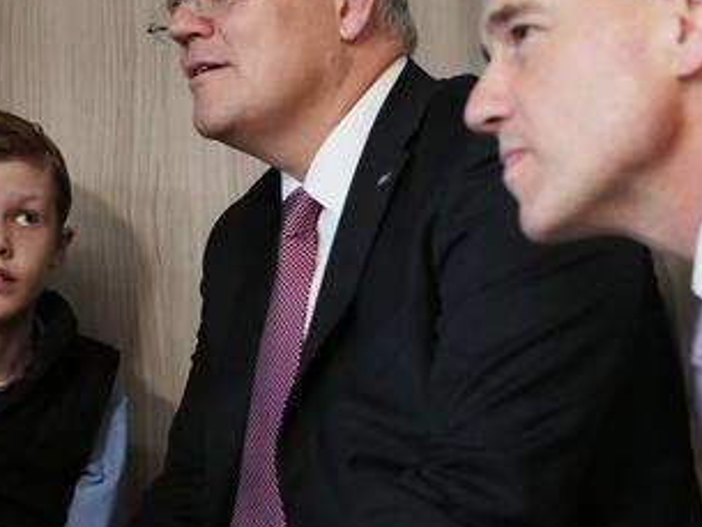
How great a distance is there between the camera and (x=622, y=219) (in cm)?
120

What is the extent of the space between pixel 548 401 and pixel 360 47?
0.57 meters

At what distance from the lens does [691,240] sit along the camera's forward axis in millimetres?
1190

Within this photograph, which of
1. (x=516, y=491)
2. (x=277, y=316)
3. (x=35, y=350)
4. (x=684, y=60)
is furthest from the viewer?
(x=35, y=350)

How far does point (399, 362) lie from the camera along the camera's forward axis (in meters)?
1.57

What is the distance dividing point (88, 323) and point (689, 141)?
1.47 meters

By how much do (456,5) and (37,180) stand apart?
2.32 ft

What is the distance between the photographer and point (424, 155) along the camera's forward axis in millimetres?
1669

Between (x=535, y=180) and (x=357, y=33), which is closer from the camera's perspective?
(x=535, y=180)

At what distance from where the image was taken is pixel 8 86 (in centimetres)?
242

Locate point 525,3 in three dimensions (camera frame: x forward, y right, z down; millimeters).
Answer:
(1218, 128, -190)

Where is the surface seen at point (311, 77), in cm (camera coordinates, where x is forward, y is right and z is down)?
(181, -4, -20)

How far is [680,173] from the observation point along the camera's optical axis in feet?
3.79

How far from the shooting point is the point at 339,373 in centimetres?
163

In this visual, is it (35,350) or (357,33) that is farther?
(35,350)

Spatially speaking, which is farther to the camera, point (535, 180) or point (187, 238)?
point (187, 238)

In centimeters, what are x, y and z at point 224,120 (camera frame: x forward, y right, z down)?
(183, -14, -15)

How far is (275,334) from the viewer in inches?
71.3

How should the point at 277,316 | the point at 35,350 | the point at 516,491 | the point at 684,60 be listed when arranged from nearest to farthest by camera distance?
the point at 684,60 → the point at 516,491 → the point at 277,316 → the point at 35,350

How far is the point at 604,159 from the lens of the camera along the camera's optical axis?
1167 millimetres

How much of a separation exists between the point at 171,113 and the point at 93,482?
57 cm

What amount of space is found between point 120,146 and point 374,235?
0.91 m

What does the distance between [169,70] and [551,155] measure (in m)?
1.33
